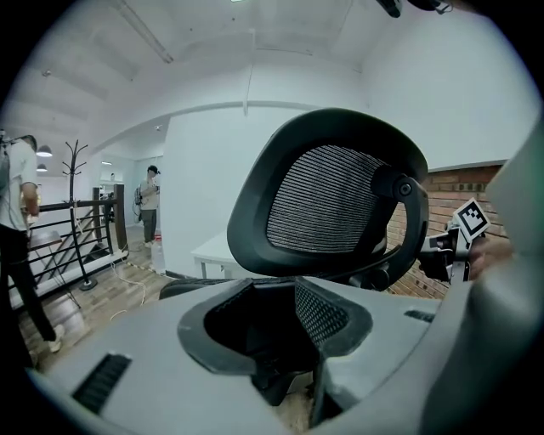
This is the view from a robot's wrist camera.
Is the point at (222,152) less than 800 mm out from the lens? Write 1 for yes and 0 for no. 0
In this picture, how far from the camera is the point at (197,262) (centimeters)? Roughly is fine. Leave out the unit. 73
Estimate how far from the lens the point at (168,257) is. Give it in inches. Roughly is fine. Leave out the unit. 54
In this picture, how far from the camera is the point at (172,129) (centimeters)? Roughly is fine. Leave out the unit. 117
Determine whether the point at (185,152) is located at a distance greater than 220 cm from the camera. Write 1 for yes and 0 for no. 0
